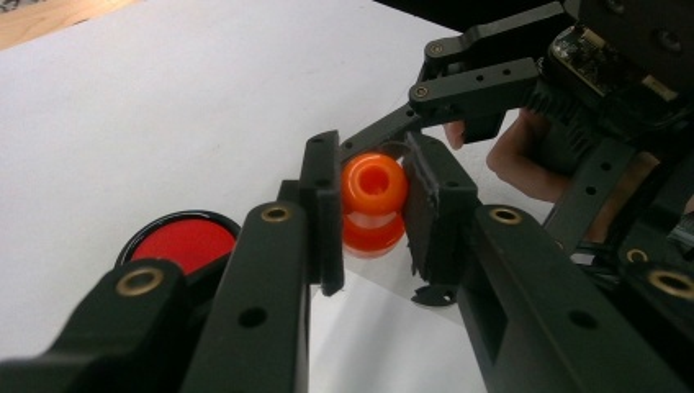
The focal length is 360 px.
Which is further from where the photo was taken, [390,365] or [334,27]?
[334,27]

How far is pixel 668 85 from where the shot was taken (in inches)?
4.59

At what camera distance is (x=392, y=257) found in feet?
0.727

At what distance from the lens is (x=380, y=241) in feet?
0.376

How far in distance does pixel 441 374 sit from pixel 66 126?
0.958ft

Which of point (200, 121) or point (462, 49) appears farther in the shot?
point (200, 121)

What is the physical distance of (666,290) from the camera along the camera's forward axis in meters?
0.061

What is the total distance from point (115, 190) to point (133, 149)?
3.7 cm

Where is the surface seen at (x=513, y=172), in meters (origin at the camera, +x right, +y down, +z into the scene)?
(0.079, -0.011, 0.168)

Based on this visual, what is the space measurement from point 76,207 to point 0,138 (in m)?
0.085

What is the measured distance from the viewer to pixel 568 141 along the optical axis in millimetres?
138

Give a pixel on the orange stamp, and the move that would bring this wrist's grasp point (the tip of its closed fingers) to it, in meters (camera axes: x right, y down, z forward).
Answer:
[374, 203], offset (0.003, 0.007, -0.002)

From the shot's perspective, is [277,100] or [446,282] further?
[277,100]

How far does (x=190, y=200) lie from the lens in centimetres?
22.6

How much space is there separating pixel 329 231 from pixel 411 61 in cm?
33.4

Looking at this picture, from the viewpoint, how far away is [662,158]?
0.123 metres

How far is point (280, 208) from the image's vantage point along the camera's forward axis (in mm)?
82

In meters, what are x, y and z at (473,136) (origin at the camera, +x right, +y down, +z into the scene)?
(0.060, -0.028, 0.167)
